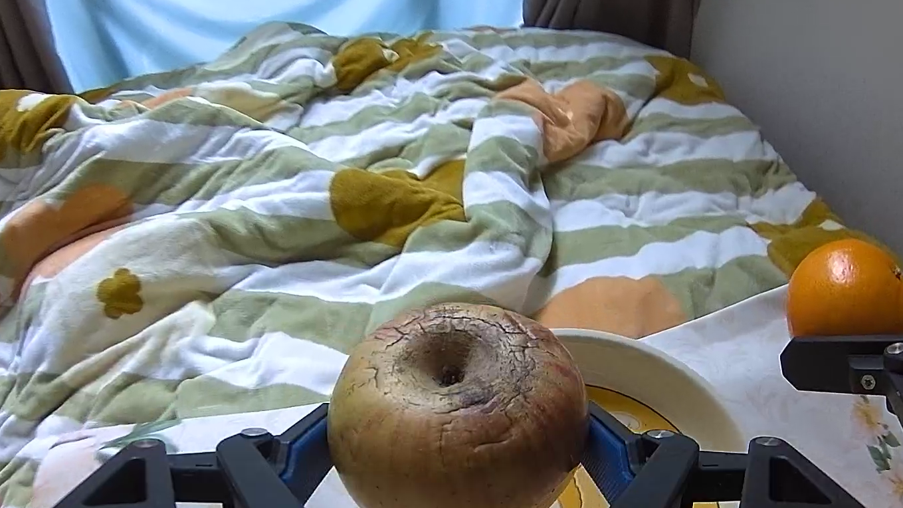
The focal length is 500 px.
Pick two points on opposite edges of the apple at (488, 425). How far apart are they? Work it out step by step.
Physical span ≈ 6.2 cm
Edges: (327, 425), (587, 425)
Span in the image = 587 - 327 = 260 px
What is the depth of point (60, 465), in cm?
22.6
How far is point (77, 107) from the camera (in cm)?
60.5
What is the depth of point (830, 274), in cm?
12.8
